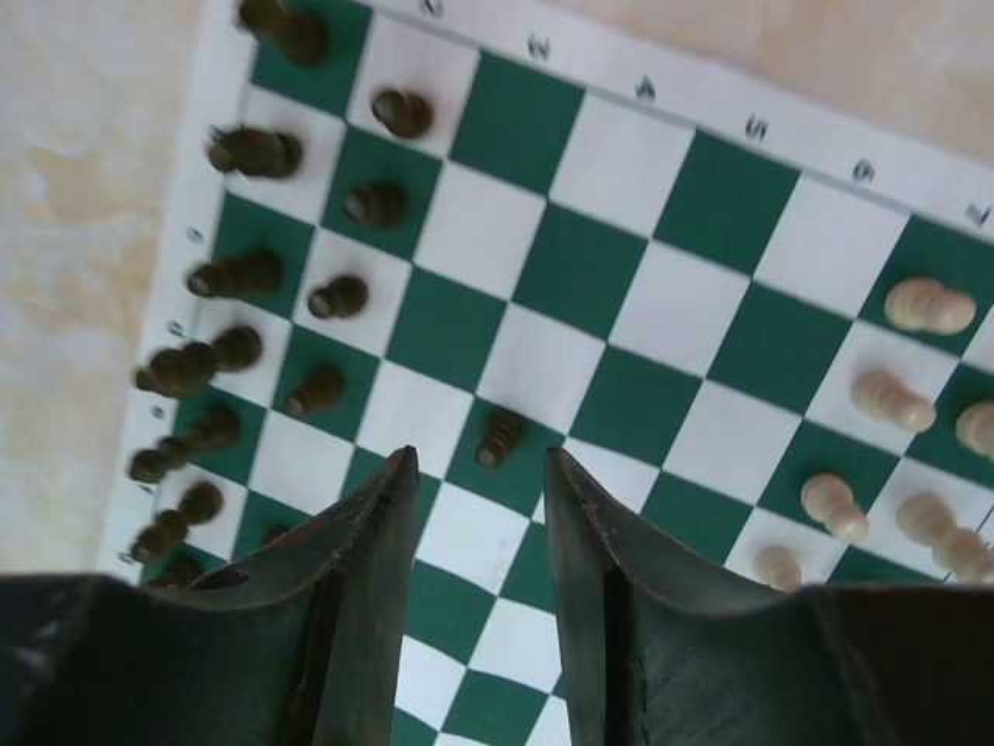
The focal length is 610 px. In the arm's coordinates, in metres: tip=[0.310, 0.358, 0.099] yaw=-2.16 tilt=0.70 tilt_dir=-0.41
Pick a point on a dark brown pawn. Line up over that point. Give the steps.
Dark brown pawn: pixel (502, 428)
Going straight down, the gripper lands at: (514, 396)
Gap right in the image ≈ -0.004 m
Gap up in the image ≈ -0.010 m
Image right, in the arm's axes = (cos(yaw), sin(yaw)) = (cos(-2.16), sin(-2.16)) = (-0.556, -0.831)
Image up, in the arm's axes = (-sin(yaw), cos(yaw)) = (0.831, -0.556)
Move = gap right * image right + gap up * image up = -0.004 * (-0.556, -0.831) + (-0.010) * (0.831, -0.556) = (-0.006, 0.009) m
Target = tip + move = (0.310, 0.358) + (-0.006, 0.009) = (0.304, 0.367) m
Length of the move = sqrt((-0.006)^2 + 0.009^2) = 0.011 m
Lined up to begin with (within 0.02 m)? 0.011 < 0.02, so yes
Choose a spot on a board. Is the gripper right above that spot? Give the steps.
Board: pixel (646, 252)
Going straight down, the gripper lands at: (514, 396)
Gap right in the image ≈ 0.043 m
Gap up in the image ≈ 0.052 m
Image right, in the arm's axes = (cos(yaw), sin(yaw)) = (cos(-2.16), sin(-2.16)) = (-0.556, -0.831)
Image up, in the arm's axes = (-sin(yaw), cos(yaw)) = (0.831, -0.556)
Move = gap right * image right + gap up * image up = 0.043 * (-0.556, -0.831) + 0.052 * (0.831, -0.556) = (0.019, -0.065) m
Target = tip + move = (0.310, 0.358) + (0.019, -0.065) = (0.329, 0.293) m
Length of the move = sqrt(0.019^2 + (-0.065)^2) = 0.068 m
Lined up (within 0.02 m)? 0.068 >= 0.02, so no
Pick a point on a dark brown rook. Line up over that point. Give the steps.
Dark brown rook: pixel (295, 31)
Going straight down, the gripper lands at: (514, 396)
Gap right in the image ≈ -0.066 m
Gap up in the image ≈ 0.117 m
Image right, in the arm's axes = (cos(yaw), sin(yaw)) = (cos(-2.16), sin(-2.16)) = (-0.556, -0.831)
Image up, in the arm's axes = (-sin(yaw), cos(yaw)) = (0.831, -0.556)
Move = gap right * image right + gap up * image up = -0.066 * (-0.556, -0.831) + 0.117 * (0.831, -0.556) = (0.134, -0.010) m
Target = tip + move = (0.310, 0.358) + (0.134, -0.010) = (0.444, 0.348) m
Length of the move = sqrt(0.134^2 + (-0.010)^2) = 0.134 m
Lined up to begin with (within 0.02 m)? 0.134 >= 0.02, so no
